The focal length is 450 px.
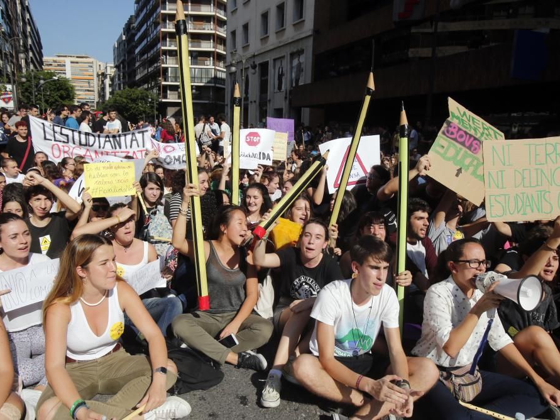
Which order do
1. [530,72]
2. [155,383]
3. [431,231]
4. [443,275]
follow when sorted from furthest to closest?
[530,72] → [431,231] → [443,275] → [155,383]

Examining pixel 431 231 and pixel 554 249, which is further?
pixel 431 231

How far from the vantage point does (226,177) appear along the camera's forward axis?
6.28 metres

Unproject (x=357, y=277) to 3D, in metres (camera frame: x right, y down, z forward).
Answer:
(0.52, 0.45, 3.02)

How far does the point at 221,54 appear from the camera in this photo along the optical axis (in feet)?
216

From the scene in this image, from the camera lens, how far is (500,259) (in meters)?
3.96

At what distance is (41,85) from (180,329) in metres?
62.8

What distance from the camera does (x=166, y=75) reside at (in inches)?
2768

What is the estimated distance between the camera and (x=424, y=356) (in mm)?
3069

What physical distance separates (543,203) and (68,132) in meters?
6.57

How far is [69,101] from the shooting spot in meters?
70.2

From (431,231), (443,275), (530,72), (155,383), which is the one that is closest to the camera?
(155,383)

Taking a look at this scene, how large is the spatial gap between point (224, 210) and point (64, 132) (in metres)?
4.40

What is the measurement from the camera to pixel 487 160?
331 cm

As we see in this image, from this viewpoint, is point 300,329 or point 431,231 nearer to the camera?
point 300,329

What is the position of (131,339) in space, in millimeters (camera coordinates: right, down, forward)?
(-1285, 1118, 3911)

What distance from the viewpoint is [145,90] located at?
2899 inches

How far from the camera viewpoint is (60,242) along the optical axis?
434 centimetres

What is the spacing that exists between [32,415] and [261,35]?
33.2 meters

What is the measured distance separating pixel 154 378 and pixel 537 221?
3.83 metres

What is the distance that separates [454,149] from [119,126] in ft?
32.3

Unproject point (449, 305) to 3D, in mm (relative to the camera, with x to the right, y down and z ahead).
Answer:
(1135, 639, 3023)
